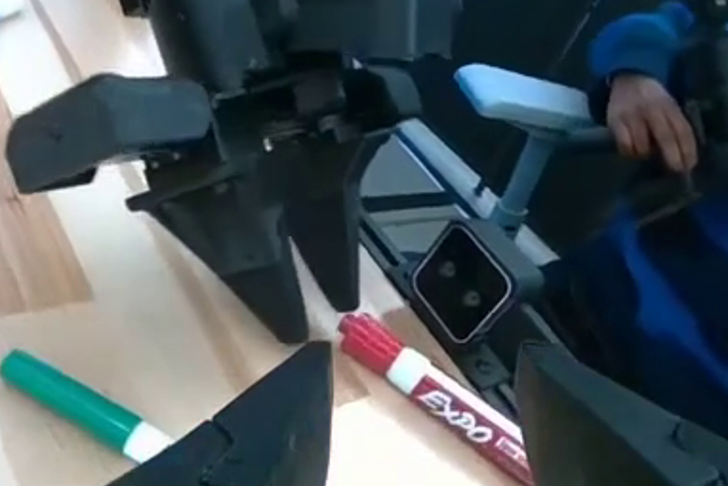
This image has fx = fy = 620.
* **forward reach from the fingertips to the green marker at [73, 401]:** 7.1 cm
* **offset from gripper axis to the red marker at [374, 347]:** 1.0 cm to the left and 6.9 cm down
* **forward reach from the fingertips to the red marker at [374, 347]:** 14.2 cm
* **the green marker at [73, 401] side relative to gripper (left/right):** left
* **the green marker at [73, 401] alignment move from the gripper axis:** 10.4 cm to the left and 5.1 cm down
